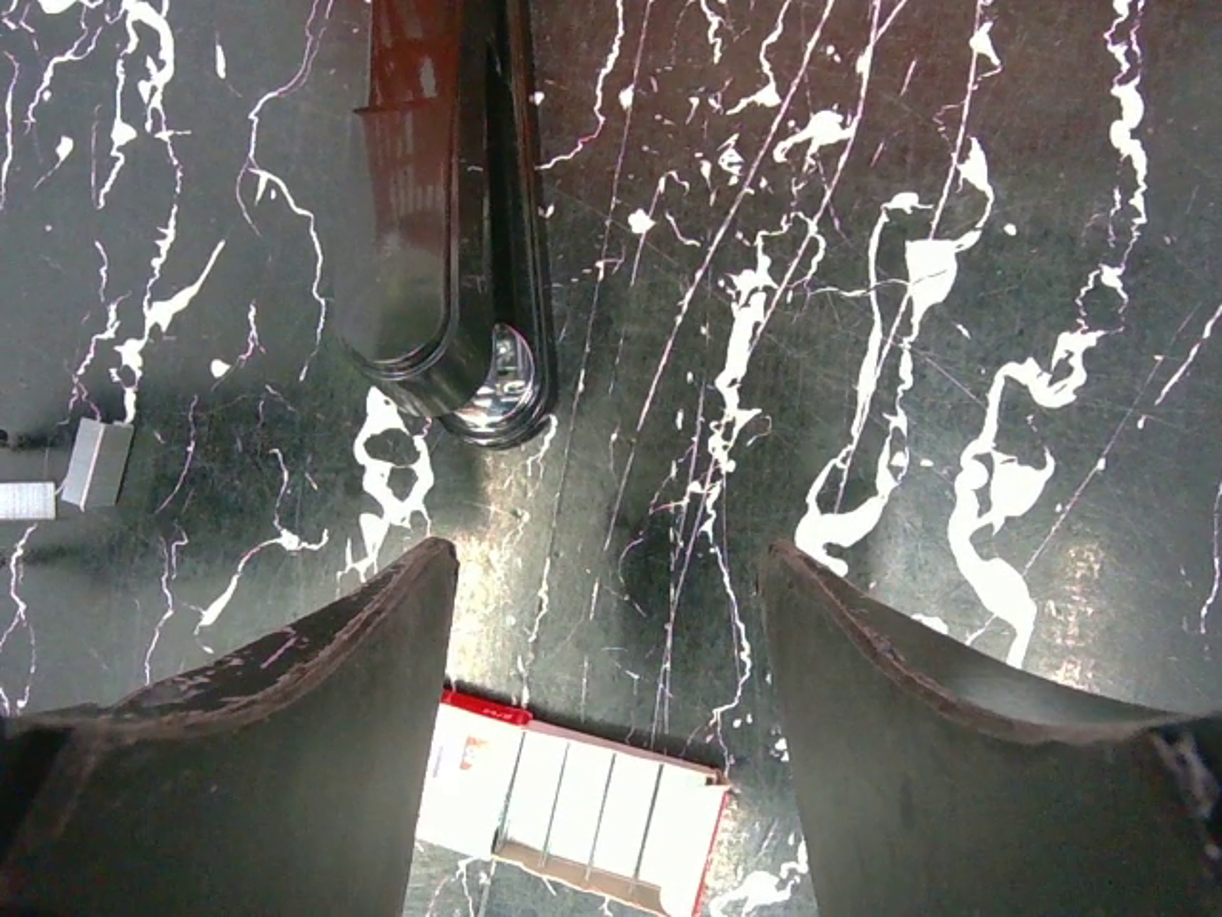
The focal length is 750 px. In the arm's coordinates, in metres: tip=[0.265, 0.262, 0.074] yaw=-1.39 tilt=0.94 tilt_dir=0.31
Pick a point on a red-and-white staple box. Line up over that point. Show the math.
Red-and-white staple box: pixel (573, 803)
Spot straight below the gripper: (653, 548)
Offset right in the image ≈ -0.023 m
Offset up in the image ≈ -0.071 m
Image right, in the arm's axes = (cos(yaw), sin(yaw)) = (cos(-1.39), sin(-1.39)) = (0.180, -0.984)
Image up, in the arm's axes = (-sin(yaw), cos(yaw)) = (0.984, 0.180)
Move = offset right · image right + offset up · image up = -0.023 · (0.180, -0.984) + (-0.071) · (0.984, 0.180) = (-0.074, 0.010) m
Target = tip + move = (0.265, 0.262) + (-0.074, 0.010) = (0.191, 0.272) m
Length of the move = √((-0.074)² + 0.010²) = 0.075 m
Lined up already (within 0.02 m)? 0.075 ≥ 0.02, so no
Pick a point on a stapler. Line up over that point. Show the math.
Stapler: pixel (459, 230)
Spot straight below the gripper: (653, 548)
Offset right in the image ≈ -0.029 m
Offset up in the image ≈ 0.067 m
Image right, in the arm's axes = (cos(yaw), sin(yaw)) = (cos(-1.39), sin(-1.39)) = (0.180, -0.984)
Image up, in the arm's axes = (-sin(yaw), cos(yaw)) = (0.984, 0.180)
Move = offset right · image right + offset up · image up = -0.029 · (0.180, -0.984) + 0.067 · (0.984, 0.180) = (0.061, 0.041) m
Target = tip + move = (0.265, 0.262) + (0.061, 0.041) = (0.326, 0.303) m
Length of the move = √(0.061² + 0.041²) = 0.073 m
Lined up already (within 0.02 m)? 0.073 ≥ 0.02, so no
